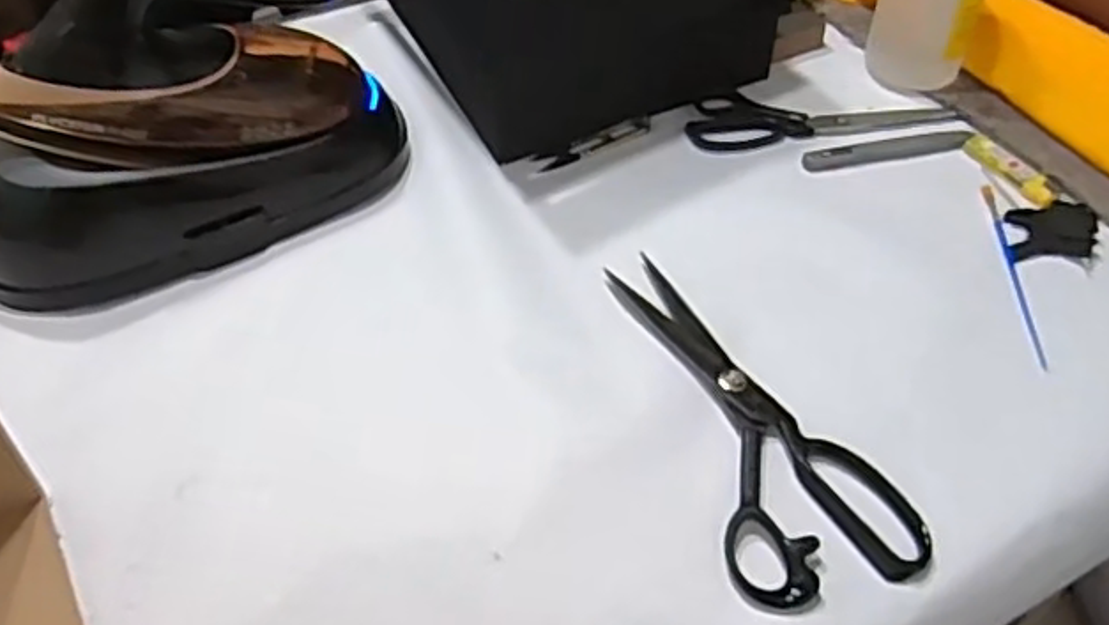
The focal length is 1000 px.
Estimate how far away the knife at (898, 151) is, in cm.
77.2
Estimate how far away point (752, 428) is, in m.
0.590
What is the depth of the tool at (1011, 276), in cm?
68.1
